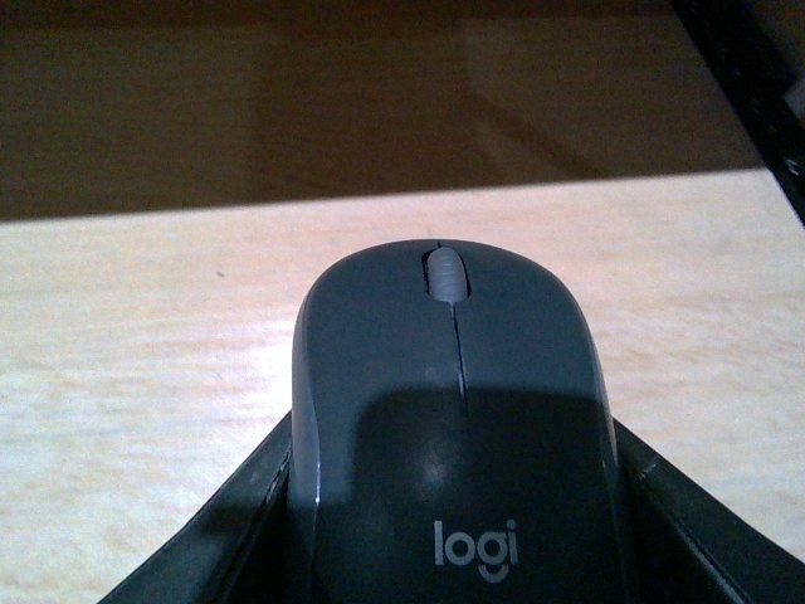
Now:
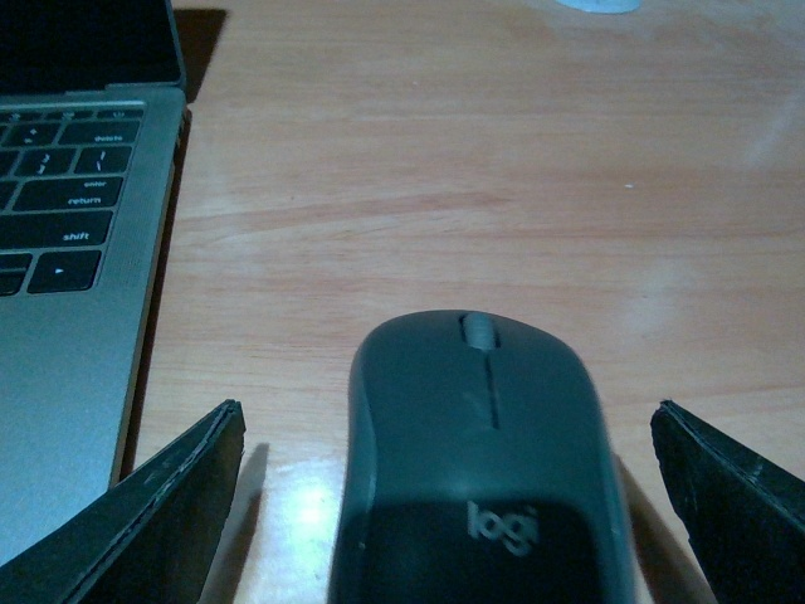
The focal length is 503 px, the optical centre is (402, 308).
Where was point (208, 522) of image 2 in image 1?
on the gripper
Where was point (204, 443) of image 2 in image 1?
on the gripper
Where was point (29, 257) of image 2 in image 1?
out of view
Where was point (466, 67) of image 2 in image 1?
out of view
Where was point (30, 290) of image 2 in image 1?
out of view
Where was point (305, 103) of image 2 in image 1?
out of view
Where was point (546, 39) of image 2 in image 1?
out of view
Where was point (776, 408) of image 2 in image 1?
out of view
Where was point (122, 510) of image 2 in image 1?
on the gripper
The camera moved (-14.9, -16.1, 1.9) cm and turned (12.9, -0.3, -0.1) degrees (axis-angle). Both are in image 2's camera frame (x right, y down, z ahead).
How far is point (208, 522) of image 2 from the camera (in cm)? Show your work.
Match in image 1: it moves with the camera, so can't triangulate
Estimated depth ≈ 8.6 cm
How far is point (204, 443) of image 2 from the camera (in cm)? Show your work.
Match in image 1: it moves with the camera, so can't triangulate
Estimated depth ≈ 8.5 cm
